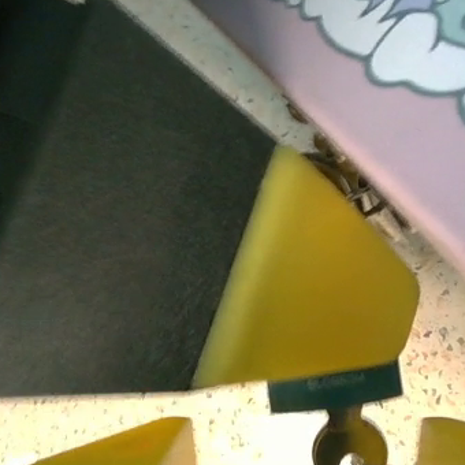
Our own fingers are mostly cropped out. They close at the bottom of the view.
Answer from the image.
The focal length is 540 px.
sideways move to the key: right by 7 mm
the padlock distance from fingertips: 11 mm
